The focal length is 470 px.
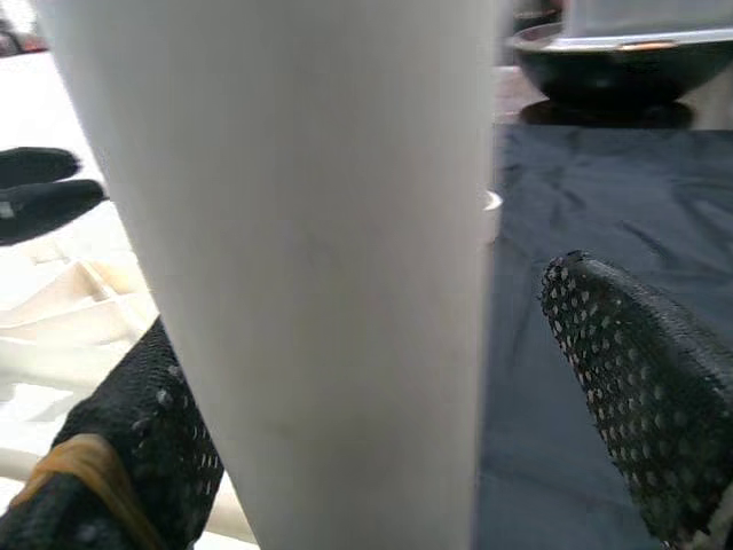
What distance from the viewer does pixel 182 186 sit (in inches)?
1.72

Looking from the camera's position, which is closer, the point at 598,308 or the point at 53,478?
the point at 53,478

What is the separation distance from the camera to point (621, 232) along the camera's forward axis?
39.3 cm

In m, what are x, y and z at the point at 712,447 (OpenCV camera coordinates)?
(0.042, 0.021, 0.056)

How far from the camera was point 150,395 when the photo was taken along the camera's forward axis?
61 millimetres

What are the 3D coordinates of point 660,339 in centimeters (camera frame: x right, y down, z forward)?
(4.1, 0.9, 6.5)

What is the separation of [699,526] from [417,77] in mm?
70

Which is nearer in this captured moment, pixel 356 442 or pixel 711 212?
pixel 356 442

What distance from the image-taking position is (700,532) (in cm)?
6.4

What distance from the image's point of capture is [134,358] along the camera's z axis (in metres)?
0.07

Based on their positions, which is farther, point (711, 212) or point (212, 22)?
point (711, 212)

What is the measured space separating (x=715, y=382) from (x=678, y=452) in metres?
0.01

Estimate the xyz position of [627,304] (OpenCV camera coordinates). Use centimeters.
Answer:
(4.2, 0.5, 7.4)

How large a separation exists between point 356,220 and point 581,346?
0.195 feet

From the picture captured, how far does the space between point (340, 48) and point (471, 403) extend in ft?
0.15

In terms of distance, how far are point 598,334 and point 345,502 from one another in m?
0.05

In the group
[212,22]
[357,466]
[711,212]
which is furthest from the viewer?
[711,212]

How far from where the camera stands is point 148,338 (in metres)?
0.07

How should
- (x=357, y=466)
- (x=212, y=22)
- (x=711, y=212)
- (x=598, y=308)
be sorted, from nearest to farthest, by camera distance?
(x=212, y=22) → (x=357, y=466) → (x=598, y=308) → (x=711, y=212)

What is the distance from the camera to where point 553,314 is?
97 mm

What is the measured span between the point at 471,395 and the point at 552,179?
0.50 meters

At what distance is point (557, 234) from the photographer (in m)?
0.40

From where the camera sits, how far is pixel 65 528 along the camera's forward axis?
0.05 metres
